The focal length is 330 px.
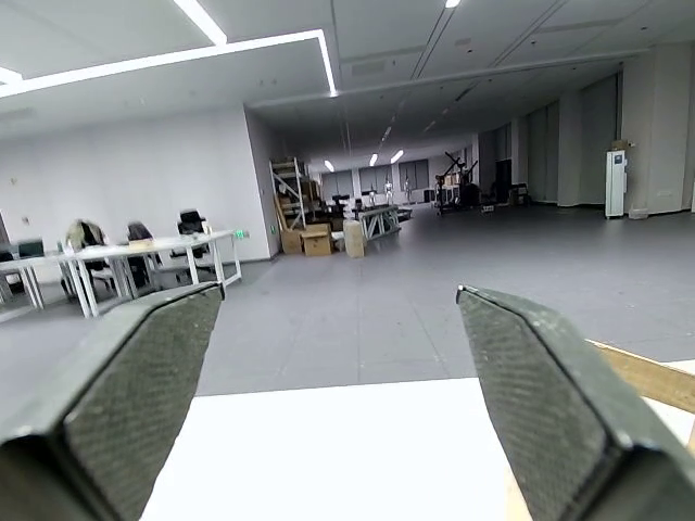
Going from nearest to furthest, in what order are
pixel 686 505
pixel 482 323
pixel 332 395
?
pixel 686 505
pixel 482 323
pixel 332 395

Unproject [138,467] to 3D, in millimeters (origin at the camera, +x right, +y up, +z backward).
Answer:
(-42, -38, -66)

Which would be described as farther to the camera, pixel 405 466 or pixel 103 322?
pixel 405 466

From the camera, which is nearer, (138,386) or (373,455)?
(138,386)

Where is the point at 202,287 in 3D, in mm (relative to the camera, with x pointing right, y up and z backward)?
(-40, -3, -92)

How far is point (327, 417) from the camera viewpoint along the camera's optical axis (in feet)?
1.46

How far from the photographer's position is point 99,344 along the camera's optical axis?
0.06 meters

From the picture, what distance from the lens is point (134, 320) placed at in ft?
0.22

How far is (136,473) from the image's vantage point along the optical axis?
0.07m

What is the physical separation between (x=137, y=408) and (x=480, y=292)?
3.27 inches

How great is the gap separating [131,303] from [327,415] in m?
0.42

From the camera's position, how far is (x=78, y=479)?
5.3cm

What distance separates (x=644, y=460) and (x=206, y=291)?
0.10 meters

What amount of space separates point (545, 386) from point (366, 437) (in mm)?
381

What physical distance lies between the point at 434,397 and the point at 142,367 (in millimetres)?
446

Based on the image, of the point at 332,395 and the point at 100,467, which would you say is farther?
the point at 332,395

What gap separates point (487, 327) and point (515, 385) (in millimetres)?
15

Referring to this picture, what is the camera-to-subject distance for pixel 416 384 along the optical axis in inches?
19.16

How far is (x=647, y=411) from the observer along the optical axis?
52mm

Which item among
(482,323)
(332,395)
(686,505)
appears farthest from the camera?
(332,395)

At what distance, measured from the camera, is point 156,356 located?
7.1 cm

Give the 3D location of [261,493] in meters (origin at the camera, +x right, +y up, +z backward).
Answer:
(-0.089, -0.224, -0.343)

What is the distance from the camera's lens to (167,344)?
74 millimetres
